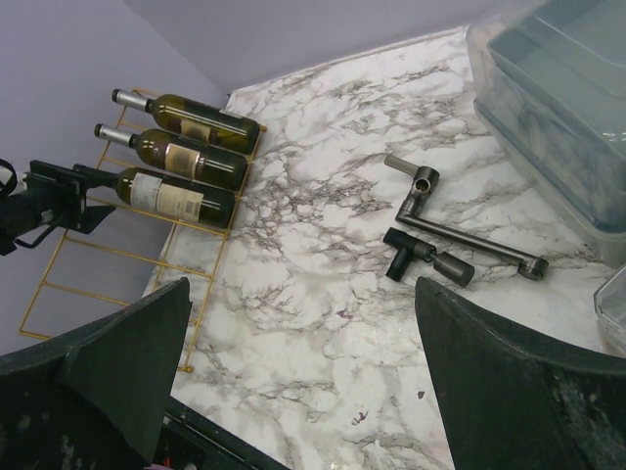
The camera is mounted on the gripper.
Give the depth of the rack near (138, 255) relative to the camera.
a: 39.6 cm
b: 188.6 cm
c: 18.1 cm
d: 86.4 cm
d
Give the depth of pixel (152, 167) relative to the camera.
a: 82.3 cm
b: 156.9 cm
a
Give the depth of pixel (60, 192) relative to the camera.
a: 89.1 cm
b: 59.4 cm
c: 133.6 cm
b
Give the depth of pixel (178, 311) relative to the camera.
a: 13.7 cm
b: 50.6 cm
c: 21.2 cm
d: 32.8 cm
a
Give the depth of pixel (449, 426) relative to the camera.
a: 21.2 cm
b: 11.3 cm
b
